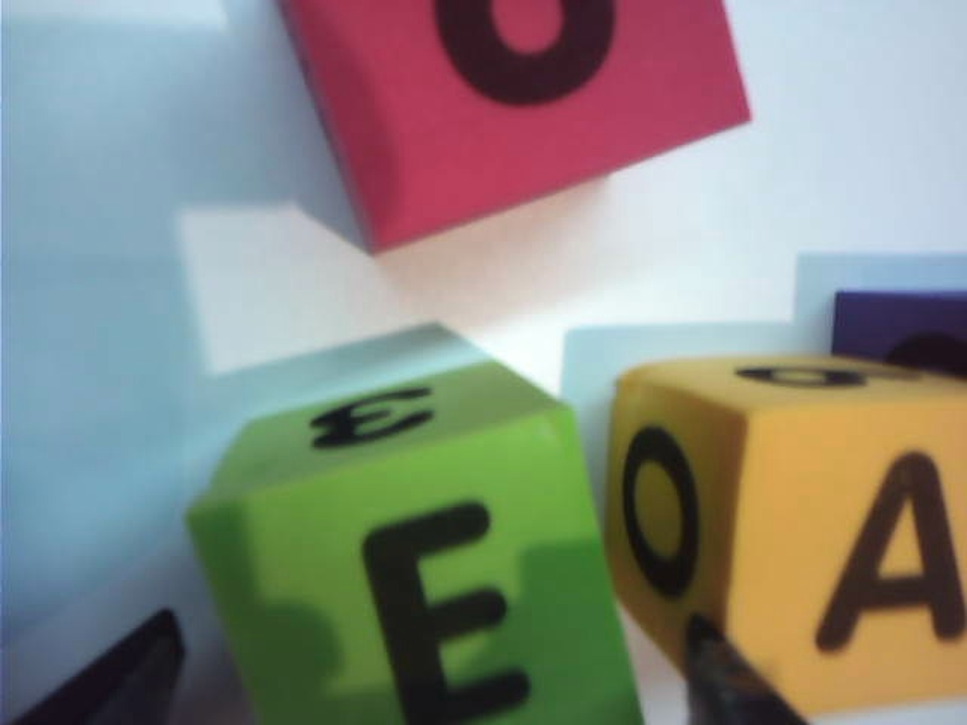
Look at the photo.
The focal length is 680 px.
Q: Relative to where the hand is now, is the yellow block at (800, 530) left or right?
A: Right, no doubt.
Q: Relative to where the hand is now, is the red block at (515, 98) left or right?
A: Right, no doubt.
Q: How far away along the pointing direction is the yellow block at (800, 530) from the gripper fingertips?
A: I'd say 1.1 centimeters.
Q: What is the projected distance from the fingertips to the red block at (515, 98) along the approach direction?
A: Approximately 2.2 centimeters.
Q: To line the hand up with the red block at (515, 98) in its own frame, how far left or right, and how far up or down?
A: You'd move 1.1 centimeters right and 6.7 centimeters up.
